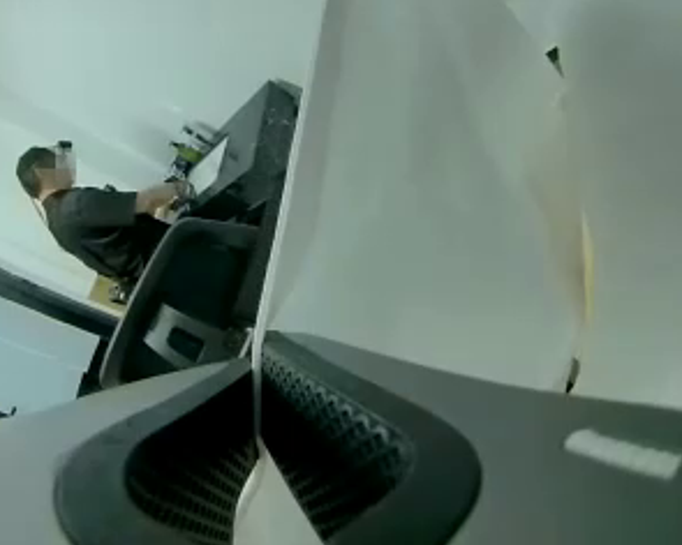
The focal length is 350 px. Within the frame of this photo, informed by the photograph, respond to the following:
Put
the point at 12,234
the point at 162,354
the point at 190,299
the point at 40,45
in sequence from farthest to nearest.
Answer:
the point at 12,234
the point at 40,45
the point at 190,299
the point at 162,354

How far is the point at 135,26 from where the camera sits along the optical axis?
3.244 feet

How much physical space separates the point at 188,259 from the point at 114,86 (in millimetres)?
1428

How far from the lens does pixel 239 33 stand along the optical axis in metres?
1.082

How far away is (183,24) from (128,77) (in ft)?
1.433

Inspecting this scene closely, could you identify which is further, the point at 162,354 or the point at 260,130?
the point at 260,130

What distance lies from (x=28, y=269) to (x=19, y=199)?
413 millimetres

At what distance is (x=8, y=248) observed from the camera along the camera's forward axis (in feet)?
4.550

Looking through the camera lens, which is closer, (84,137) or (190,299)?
(190,299)

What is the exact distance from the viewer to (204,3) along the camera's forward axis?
945mm

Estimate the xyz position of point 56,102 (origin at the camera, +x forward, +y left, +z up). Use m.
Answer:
(1.301, 1.502, 0.836)

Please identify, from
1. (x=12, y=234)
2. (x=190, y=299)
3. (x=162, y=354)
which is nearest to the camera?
(x=162, y=354)

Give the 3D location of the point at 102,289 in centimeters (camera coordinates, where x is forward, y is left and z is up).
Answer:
(180.6, 138.0, -17.7)

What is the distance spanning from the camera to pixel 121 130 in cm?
153.1

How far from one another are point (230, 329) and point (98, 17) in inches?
56.52

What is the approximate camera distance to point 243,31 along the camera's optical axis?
107.4 centimetres

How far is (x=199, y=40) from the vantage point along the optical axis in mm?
1088

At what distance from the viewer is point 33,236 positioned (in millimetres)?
1495

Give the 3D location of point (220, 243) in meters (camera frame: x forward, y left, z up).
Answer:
(0.515, 0.181, 0.039)

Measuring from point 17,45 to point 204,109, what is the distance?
3.381 feet

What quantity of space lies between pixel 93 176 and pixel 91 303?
794 mm

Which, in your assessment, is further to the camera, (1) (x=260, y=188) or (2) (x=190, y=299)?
(1) (x=260, y=188)

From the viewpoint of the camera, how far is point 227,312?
474mm
